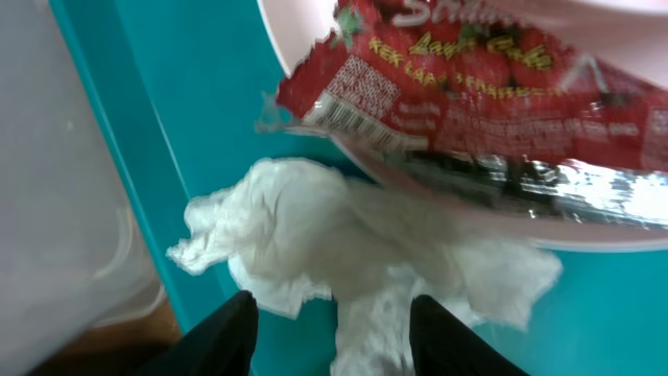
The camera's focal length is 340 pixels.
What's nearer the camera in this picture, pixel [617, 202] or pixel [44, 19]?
Pixel [617, 202]
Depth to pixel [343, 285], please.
11.6 centimeters
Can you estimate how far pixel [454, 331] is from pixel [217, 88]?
11.6 centimeters
